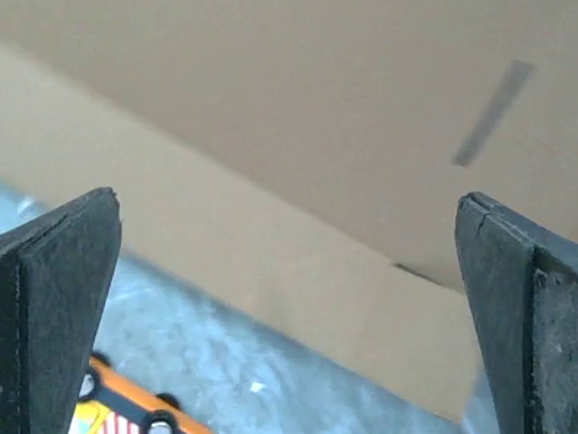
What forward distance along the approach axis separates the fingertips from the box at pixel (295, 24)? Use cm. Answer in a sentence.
The gripper's remaining advance to be level with the box at pixel (295, 24) is 17 cm.
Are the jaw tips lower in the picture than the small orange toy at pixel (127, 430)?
No.
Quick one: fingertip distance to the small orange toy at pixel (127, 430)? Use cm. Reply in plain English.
Straight-line range from the fingertips to the small orange toy at pixel (127, 430): 16 cm.
